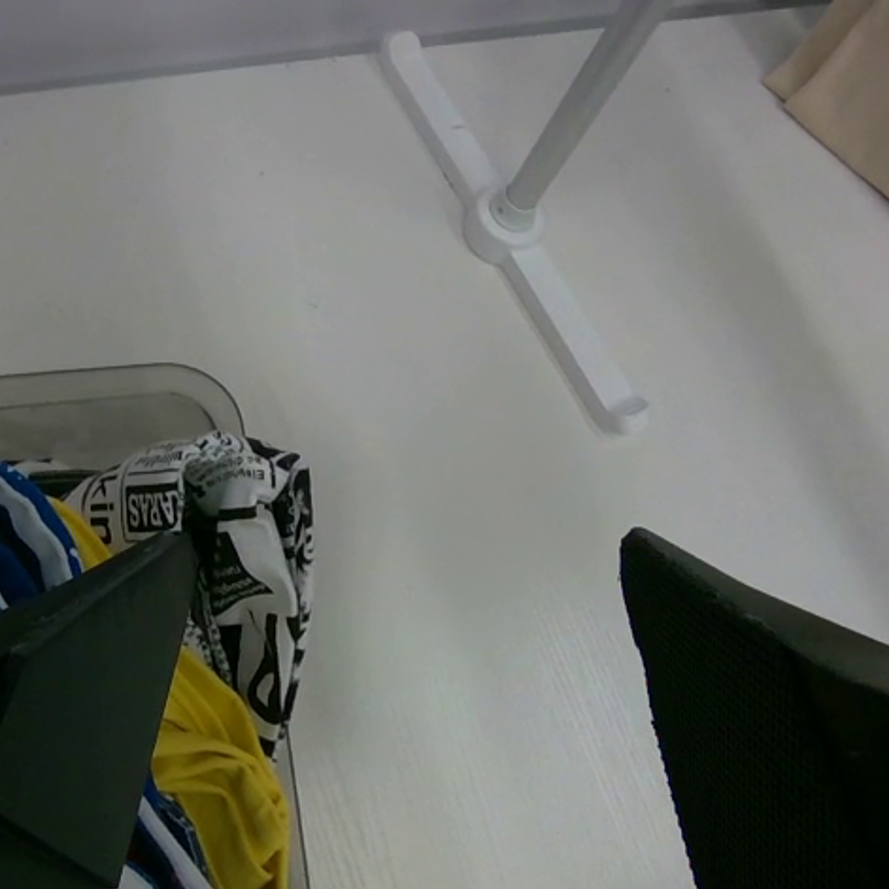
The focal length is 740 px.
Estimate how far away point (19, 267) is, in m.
0.50
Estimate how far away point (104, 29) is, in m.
0.53
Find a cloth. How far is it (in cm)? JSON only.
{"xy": [210, 765], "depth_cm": 31.9}
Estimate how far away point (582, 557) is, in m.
0.50
